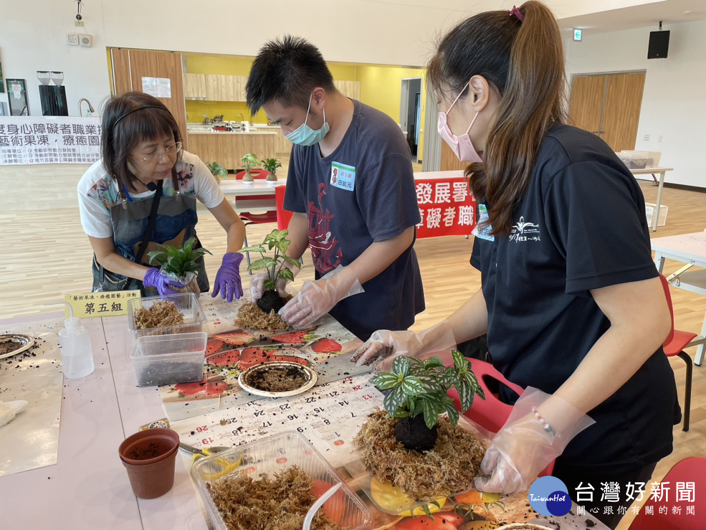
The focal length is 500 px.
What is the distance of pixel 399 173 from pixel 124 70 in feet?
20.9

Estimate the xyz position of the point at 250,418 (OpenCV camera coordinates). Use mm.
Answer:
(-217, 325, 1047)

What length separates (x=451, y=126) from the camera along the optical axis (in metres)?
1.05

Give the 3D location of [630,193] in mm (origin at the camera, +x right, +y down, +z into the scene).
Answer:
(465, -120, 829)

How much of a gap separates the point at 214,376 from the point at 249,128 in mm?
9509

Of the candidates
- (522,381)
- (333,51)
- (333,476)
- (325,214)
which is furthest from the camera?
(333,51)

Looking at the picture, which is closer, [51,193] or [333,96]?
[333,96]

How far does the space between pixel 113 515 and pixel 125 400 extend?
357mm

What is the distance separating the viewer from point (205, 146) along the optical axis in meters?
9.50

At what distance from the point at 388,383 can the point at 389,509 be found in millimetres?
200

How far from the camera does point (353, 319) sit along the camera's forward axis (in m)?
1.71

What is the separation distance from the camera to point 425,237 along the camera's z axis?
4.83m

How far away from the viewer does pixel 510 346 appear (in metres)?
1.05

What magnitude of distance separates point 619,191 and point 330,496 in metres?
0.67

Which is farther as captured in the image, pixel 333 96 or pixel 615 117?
pixel 615 117

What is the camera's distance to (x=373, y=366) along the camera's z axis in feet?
4.11

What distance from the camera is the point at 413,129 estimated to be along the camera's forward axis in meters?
12.1

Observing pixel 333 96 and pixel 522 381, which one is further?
pixel 333 96

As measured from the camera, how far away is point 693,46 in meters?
8.12

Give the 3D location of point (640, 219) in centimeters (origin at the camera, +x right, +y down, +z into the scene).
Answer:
(48, -8, 84)

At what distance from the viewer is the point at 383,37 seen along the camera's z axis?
26.0 ft

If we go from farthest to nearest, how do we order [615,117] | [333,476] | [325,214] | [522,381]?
[615,117] > [325,214] > [522,381] > [333,476]

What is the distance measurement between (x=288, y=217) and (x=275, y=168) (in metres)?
0.99
